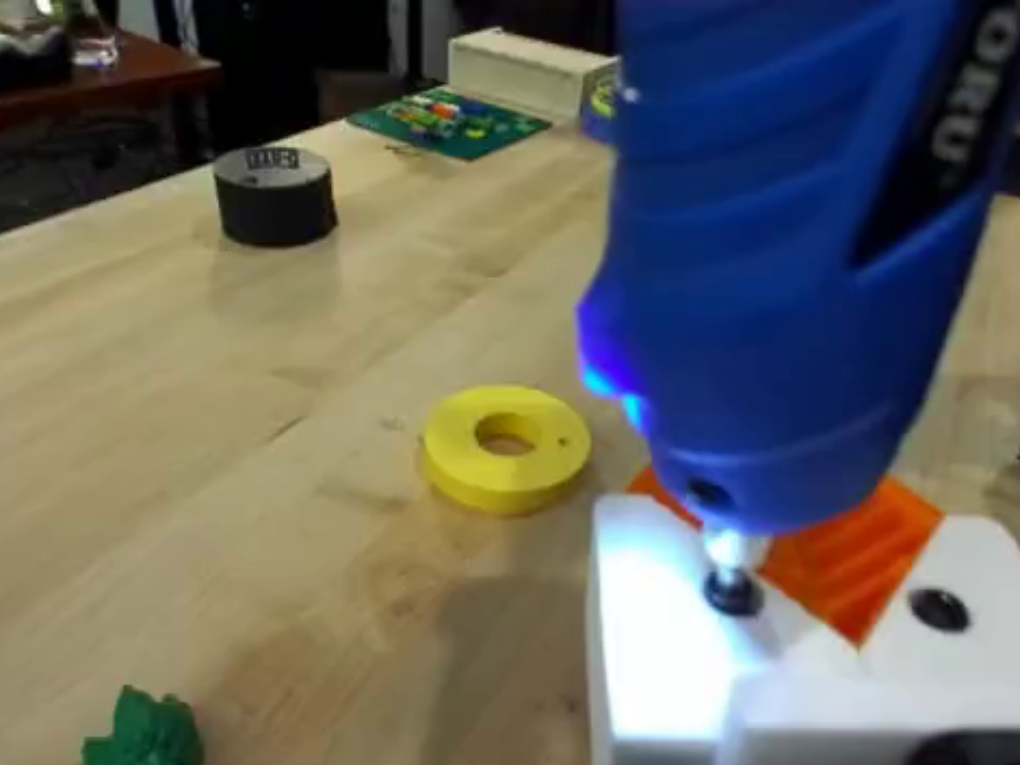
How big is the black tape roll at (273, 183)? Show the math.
True span ≈ 8.0 cm
Edges: (220, 204), (329, 188)
Apparent span = √((329 - 220)² + (204 - 188)²) = 110 px
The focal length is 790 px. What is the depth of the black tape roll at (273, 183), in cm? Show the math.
Depth = focal length · true span / apparent span = 790 · 8.0 / 110 = 57.5 cm
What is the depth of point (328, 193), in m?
0.612
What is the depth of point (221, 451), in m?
0.412
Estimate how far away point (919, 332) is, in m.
0.116
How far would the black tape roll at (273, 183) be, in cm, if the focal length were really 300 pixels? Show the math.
Depth = focal length · true span / apparent span = 300 · 8.0 / 110 = 21.8 cm
